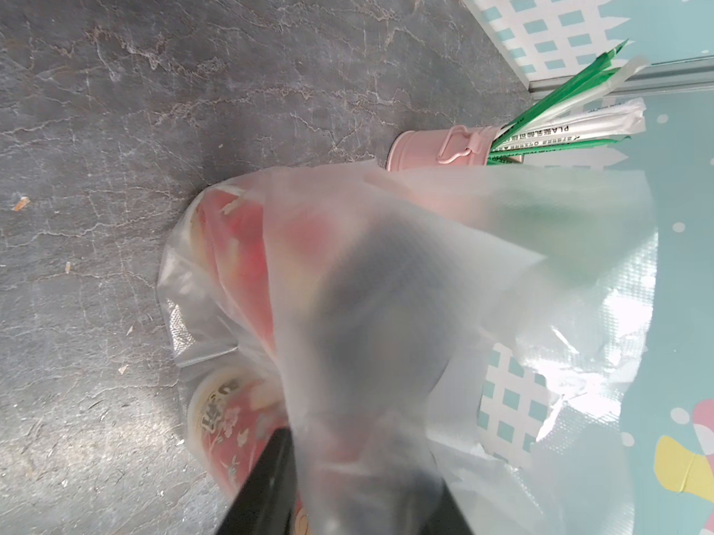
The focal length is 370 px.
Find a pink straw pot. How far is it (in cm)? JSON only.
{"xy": [458, 146], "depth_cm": 36.0}
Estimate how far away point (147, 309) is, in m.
0.252
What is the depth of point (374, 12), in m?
0.371
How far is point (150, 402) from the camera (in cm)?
26.2
